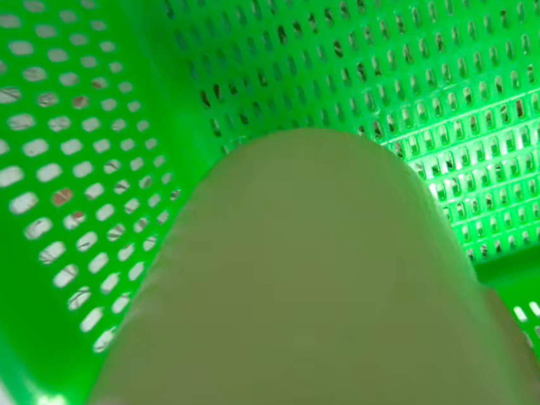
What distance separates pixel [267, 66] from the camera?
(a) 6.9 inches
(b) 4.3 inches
(a)
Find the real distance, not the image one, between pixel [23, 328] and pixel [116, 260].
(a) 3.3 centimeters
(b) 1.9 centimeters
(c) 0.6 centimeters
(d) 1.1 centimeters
(a)
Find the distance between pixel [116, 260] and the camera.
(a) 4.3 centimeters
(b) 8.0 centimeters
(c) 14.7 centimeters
(c)
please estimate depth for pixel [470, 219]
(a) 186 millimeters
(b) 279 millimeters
(a)
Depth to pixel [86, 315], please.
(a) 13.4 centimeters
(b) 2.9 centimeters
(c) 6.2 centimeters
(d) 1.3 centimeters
(a)
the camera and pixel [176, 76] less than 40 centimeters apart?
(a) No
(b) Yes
(b)
